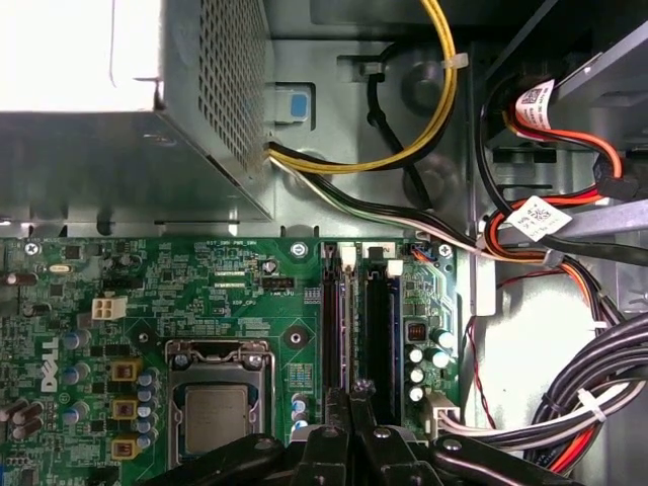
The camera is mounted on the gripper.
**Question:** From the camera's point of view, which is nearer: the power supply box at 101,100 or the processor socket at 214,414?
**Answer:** the power supply box

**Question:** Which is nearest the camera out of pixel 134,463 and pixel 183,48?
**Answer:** pixel 183,48

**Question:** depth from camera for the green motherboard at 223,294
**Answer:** 19.9 centimeters

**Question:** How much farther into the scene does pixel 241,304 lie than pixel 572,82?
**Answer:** 6.2 centimeters

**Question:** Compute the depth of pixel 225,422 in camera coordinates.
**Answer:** 19.0 centimeters

